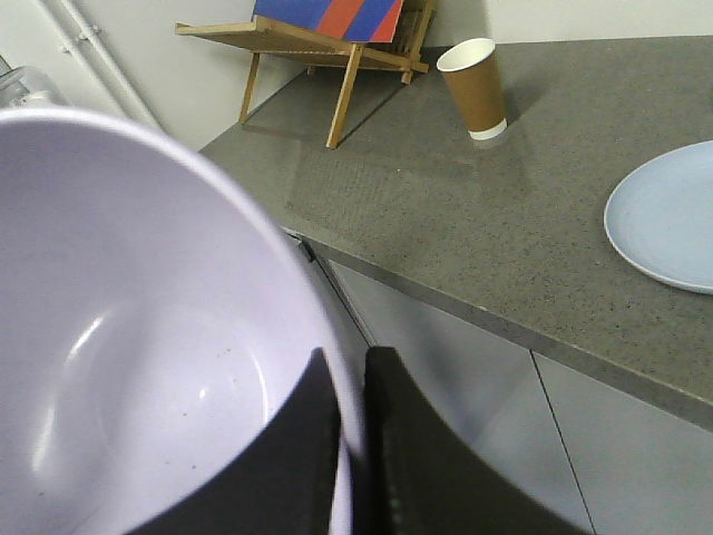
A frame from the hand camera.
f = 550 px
If the plate at x=660, y=208 were picked up and set down at the cup, it would have traveled across the image to the left.
In image terms, the vertical direction the cup must move to reach the plate at x=660, y=208 is down.
